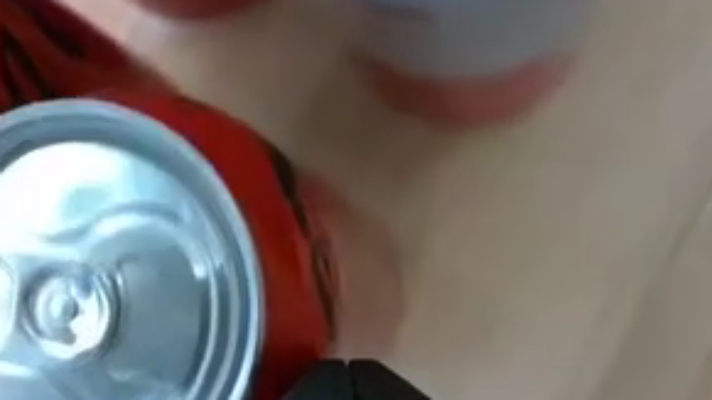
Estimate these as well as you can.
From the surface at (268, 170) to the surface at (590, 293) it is 0.120 m.
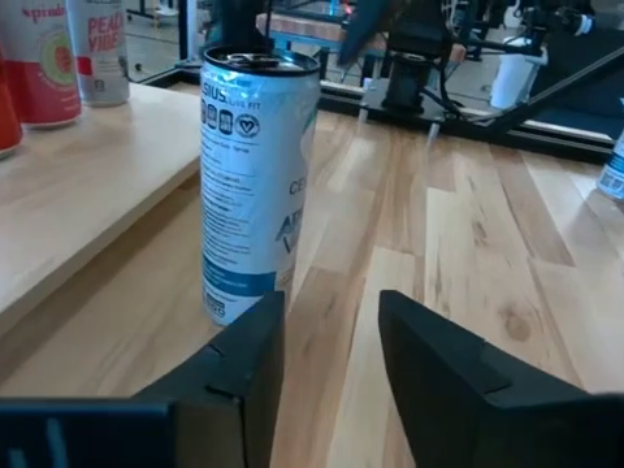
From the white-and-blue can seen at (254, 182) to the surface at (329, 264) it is 0.145 m.
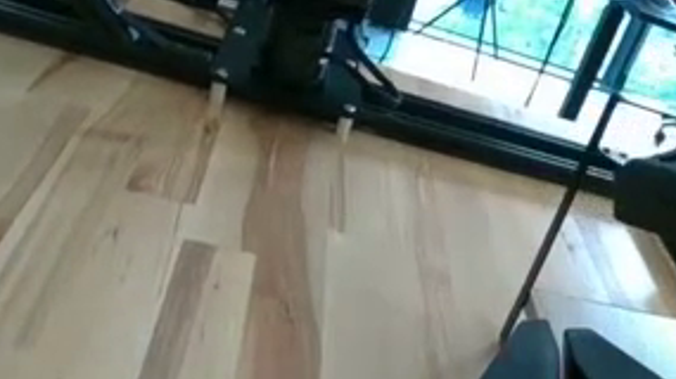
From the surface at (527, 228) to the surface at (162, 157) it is 0.290 m.
